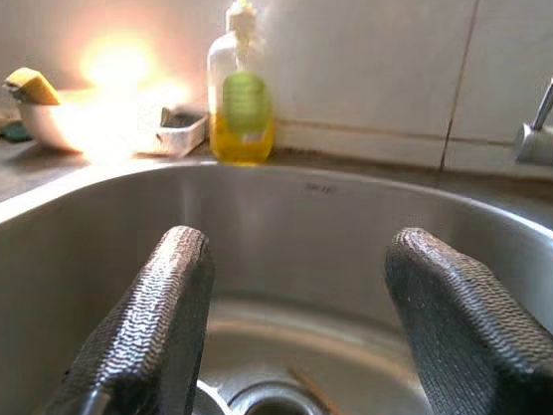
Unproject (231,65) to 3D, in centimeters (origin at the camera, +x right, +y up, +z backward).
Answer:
(-4.5, 14.3, -40.7)

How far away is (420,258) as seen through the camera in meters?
0.087

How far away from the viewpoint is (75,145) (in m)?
0.460

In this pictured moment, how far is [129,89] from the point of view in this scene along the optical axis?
0.528 m

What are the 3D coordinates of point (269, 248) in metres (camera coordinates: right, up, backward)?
(-0.008, -0.047, -0.468)

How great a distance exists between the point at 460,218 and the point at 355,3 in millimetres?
234

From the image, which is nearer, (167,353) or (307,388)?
(167,353)

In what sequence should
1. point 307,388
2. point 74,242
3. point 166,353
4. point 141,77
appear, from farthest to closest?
point 141,77 > point 307,388 > point 74,242 > point 166,353

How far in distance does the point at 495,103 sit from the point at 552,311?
20.7 cm

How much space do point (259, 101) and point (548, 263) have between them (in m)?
0.287

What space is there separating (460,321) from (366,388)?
39.2 cm

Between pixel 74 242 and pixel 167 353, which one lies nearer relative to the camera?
pixel 167 353

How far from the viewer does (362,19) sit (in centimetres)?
41.0

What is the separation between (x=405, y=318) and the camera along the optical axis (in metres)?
0.094

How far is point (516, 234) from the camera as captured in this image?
0.337 meters

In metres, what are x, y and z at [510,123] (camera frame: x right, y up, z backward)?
(0.232, 0.083, -0.406)

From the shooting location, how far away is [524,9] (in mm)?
368

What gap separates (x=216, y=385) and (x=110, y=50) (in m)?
0.429

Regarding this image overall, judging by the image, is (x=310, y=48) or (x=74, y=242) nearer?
(x=74, y=242)

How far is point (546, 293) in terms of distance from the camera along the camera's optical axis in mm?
307

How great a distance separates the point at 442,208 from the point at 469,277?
1.087 ft

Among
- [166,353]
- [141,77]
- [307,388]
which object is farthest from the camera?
[141,77]

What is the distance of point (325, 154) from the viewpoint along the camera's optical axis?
0.471m
